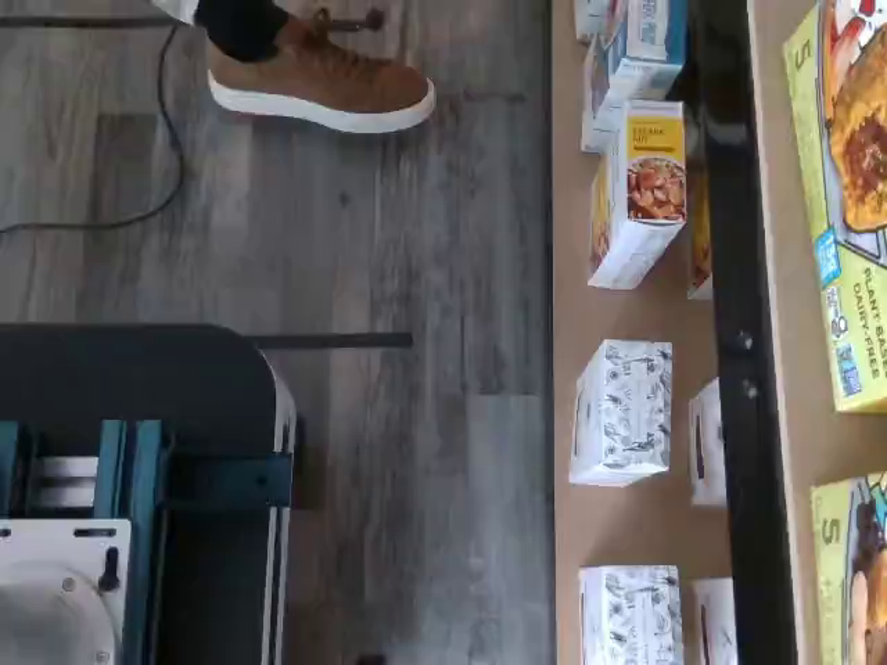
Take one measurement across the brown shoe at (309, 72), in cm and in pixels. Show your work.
Real size ≈ 28.0 cm
Edge pixels: (208, 54), (434, 96)
Size in the image = √((434 - 208)² + (96 - 54)²) = 230 px
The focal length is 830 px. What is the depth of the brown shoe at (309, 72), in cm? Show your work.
Depth = focal length × real size / size in the image = 830 × 28.0 / 230 = 101.0 cm
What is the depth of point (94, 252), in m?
1.081
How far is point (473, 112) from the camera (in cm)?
111.9
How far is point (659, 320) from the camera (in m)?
0.981
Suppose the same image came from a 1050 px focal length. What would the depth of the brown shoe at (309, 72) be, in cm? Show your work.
Depth = focal length × real size / size in the image = 1050 × 28.0 / 230 = 127.8 cm
